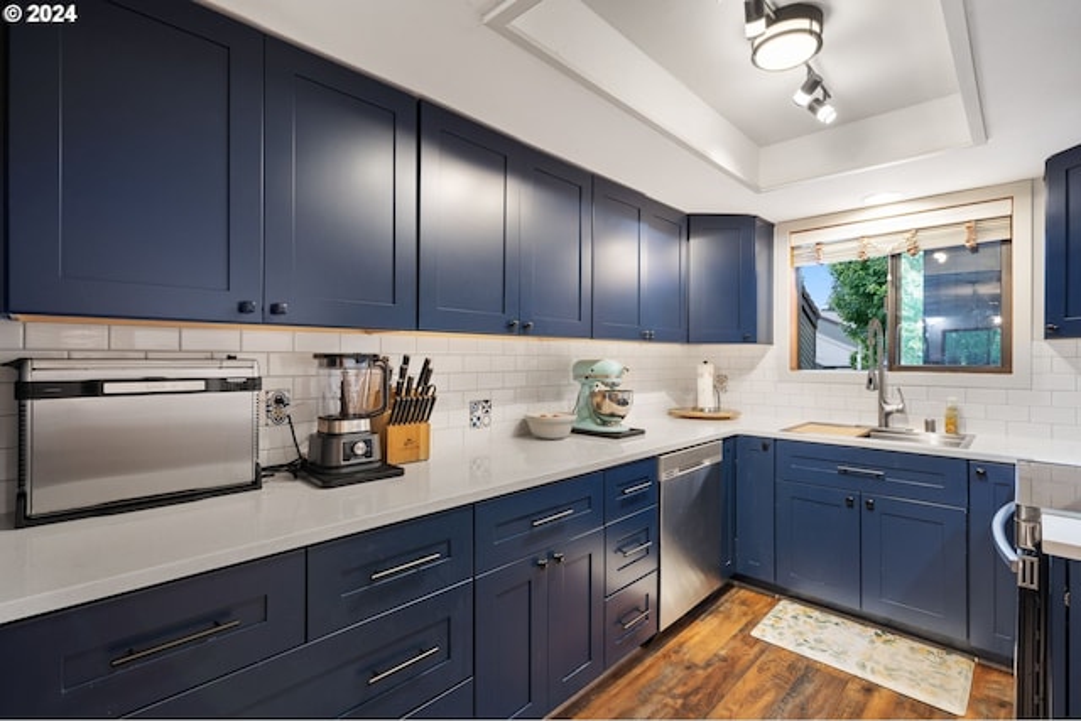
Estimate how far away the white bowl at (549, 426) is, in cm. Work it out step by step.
Edge pixels: (524, 421), (574, 421)
True size ≈ 23.7 cm
Size in pixels = 574 - 524 = 50 px
Focal length ≈ 510 px
Distance = focal length × true size / size in pixels = 510 × 23.7 / 50 = 241.7 cm
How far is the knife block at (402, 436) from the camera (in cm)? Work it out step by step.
Edge pixels: (373, 429), (431, 429)
True size ≈ 21.0 cm
Size in pixels = 431 - 373 = 58 px
Distance = focal length × true size / size in pixels = 510 × 21.0 / 58 = 184.7 cm
